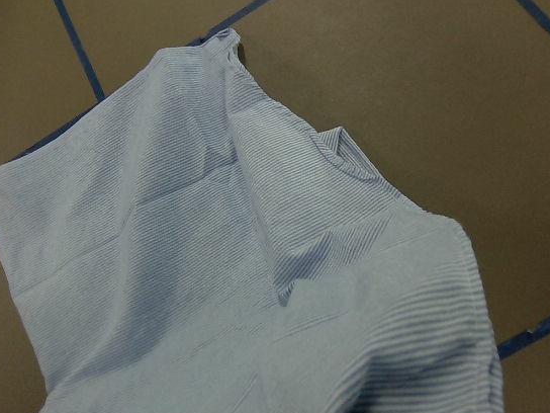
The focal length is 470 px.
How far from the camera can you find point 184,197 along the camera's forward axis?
440 mm

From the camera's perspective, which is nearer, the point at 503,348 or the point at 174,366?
the point at 503,348

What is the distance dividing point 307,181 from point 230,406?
7.01 inches

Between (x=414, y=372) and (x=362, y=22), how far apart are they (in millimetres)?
362

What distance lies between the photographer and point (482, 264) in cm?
35.6

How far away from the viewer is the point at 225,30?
18.81 inches

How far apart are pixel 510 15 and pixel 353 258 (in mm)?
267

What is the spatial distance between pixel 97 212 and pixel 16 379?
0.564ft

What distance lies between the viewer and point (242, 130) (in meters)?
0.426

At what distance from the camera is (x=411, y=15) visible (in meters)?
0.432

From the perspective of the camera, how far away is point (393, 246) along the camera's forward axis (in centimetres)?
25.0

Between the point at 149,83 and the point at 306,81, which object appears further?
the point at 149,83

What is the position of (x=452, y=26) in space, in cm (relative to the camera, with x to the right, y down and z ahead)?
(16.0, -16.2, 41.8)

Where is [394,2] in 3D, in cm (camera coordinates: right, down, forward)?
(11.3, -19.3, 44.0)

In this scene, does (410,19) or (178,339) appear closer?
(178,339)

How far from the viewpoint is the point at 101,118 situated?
48.9cm

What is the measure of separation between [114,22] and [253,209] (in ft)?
0.962

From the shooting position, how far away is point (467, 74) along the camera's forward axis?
40.2 cm

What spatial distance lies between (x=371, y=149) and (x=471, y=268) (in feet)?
0.749

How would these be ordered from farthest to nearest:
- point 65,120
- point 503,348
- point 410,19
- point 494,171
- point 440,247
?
point 65,120 → point 410,19 → point 494,171 → point 503,348 → point 440,247

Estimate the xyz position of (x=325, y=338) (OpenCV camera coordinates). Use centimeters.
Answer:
(2.2, 5.8, 20.7)

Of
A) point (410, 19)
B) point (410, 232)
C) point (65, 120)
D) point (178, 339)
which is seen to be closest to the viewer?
point (410, 232)

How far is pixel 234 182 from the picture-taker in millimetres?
431
